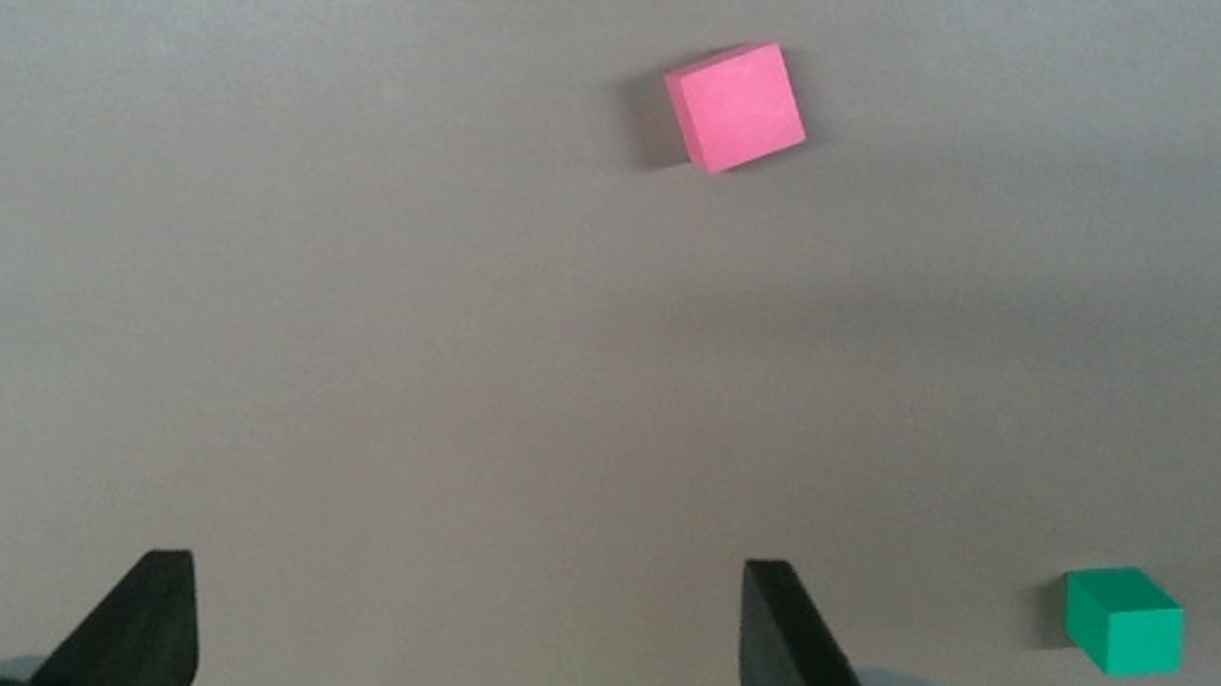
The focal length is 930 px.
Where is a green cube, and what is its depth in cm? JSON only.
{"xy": [1123, 622], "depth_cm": 61.8}
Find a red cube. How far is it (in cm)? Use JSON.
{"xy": [735, 106], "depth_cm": 53.8}
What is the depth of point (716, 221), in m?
0.611
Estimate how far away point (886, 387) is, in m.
0.635
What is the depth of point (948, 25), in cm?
58.1
